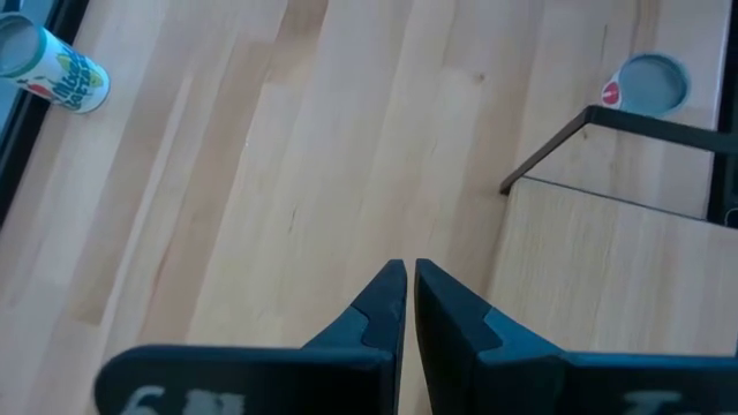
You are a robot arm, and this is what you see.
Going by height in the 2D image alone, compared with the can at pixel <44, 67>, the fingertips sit lower.
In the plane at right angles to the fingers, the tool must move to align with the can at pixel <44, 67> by 32.5 cm to the left and 6.4 cm up.
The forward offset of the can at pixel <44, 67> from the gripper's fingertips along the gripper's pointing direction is 28.2 cm.
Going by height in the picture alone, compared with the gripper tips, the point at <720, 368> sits lower.
